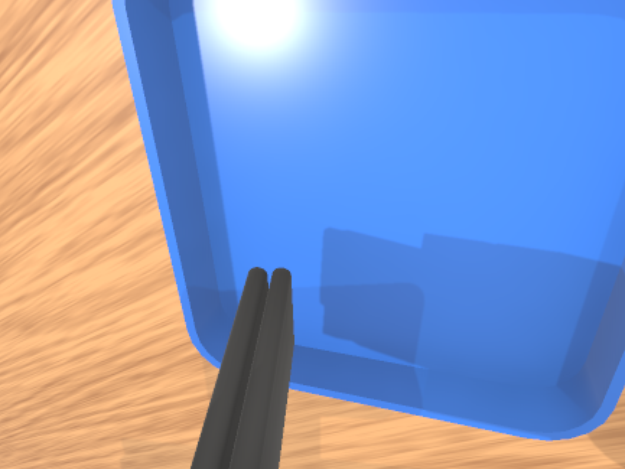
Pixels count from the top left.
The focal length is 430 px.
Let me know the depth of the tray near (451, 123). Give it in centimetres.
Roughly 7.9 centimeters
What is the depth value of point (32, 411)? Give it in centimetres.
Roughly 19.5 centimeters
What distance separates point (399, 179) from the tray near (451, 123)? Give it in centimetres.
Roughly 1.6 centimeters
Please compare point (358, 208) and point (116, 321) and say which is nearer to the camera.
Point (358, 208)
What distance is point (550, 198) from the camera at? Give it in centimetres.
Roughly 8.0 centimeters
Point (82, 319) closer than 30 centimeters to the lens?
Yes
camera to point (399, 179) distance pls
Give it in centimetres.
Roughly 8.8 centimeters
